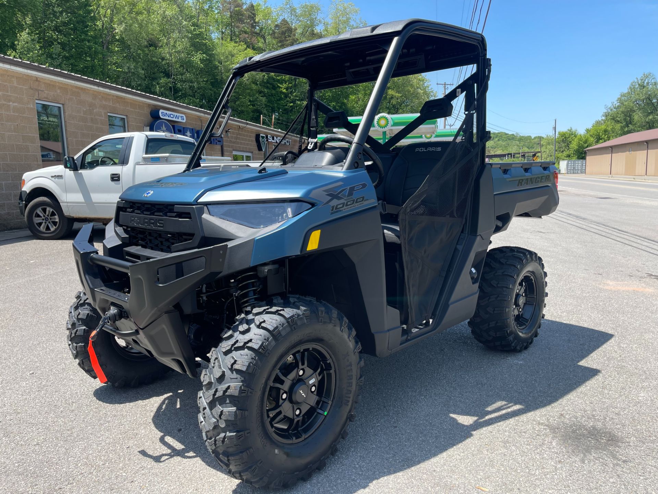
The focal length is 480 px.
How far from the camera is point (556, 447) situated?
8.88 feet

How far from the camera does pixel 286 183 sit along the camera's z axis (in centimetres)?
247

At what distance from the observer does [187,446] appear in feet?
9.00

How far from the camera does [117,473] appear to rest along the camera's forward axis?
2.49 meters

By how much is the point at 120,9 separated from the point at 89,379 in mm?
46489

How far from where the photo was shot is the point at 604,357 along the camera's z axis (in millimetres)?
4043

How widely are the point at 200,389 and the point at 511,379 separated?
2317 mm

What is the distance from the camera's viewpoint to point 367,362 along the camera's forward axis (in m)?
3.90

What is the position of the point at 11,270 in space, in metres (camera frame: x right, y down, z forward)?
(-4.75, 0.35, 7.15)

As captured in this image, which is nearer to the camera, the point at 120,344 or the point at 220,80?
the point at 120,344

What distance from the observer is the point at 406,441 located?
277 centimetres

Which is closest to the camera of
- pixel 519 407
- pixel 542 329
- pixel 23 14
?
pixel 519 407

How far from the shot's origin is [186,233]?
2.43 m

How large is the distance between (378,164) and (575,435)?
6.52 ft

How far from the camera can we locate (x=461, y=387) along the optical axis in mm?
3467

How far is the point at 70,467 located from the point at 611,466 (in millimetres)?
2875

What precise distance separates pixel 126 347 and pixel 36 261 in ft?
18.2

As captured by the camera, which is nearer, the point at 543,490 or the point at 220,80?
the point at 543,490

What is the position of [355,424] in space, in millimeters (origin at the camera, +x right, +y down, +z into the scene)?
(162, 1096, 2957)

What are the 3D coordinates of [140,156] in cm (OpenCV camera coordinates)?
(-368, -177, 931)

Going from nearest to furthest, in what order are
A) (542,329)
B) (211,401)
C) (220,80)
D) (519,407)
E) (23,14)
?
(211,401) → (519,407) → (542,329) → (23,14) → (220,80)

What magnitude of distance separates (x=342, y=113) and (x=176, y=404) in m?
2.46

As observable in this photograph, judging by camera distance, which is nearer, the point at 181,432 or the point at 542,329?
the point at 181,432
